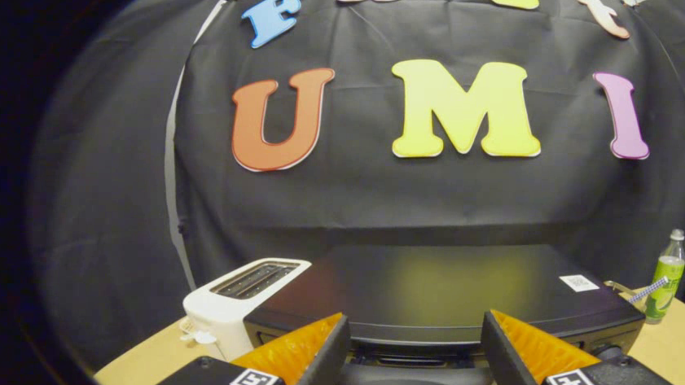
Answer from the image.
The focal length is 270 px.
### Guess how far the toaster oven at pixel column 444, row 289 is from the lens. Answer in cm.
20.2 cm or so.

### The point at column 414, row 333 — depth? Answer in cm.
Around 14.4 cm.

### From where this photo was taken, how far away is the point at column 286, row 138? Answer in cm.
63.5 cm.

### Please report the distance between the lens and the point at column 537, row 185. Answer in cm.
It's 45.4 cm away.

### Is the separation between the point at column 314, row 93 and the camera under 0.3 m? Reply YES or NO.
NO

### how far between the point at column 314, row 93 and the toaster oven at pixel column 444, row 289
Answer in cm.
Straight line: 59.7 cm.

